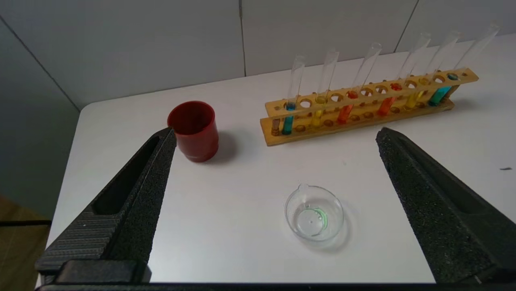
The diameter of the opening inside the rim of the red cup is 0.074 meters.
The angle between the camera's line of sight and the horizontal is 55°.
